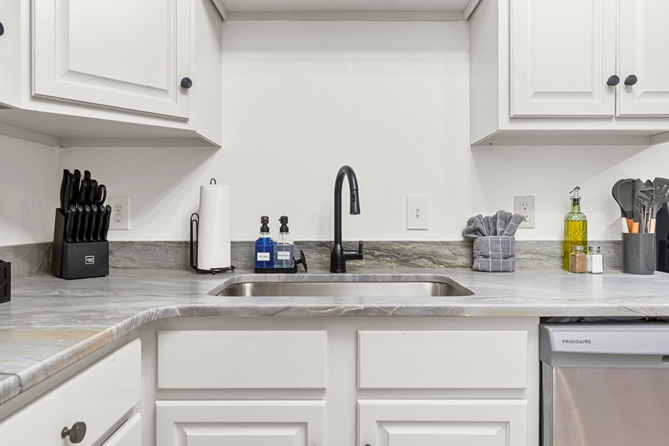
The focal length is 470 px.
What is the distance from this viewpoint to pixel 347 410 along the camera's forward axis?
1.13 metres

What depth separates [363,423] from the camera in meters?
1.12

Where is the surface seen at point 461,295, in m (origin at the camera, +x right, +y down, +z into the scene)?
(0.38, 0.22, 1.41)

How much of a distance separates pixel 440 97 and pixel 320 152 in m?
0.50

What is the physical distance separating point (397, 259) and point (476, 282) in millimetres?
397

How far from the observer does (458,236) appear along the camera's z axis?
178cm

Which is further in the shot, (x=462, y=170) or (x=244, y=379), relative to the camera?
(x=462, y=170)

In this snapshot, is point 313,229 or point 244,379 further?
point 313,229

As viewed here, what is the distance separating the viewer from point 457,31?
177 centimetres

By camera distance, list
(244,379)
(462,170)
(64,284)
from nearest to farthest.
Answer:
(244,379) → (64,284) → (462,170)

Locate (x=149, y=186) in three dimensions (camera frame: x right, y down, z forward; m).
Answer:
(-0.70, -0.14, 1.80)

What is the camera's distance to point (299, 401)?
3.68 feet

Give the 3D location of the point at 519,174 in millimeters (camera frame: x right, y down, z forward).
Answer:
(701, -185, 1776)

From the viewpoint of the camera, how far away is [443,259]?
5.79 ft

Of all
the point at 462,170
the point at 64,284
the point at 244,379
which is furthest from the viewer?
the point at 462,170

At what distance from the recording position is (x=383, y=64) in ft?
5.86

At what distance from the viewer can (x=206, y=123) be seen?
64.5 inches

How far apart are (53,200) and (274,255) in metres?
0.84

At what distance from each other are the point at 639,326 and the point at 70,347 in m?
1.18

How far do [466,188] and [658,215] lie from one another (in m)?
0.67

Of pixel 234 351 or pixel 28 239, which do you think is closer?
pixel 234 351

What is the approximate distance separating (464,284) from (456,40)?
3.13 ft

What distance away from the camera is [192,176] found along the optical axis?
1801 millimetres
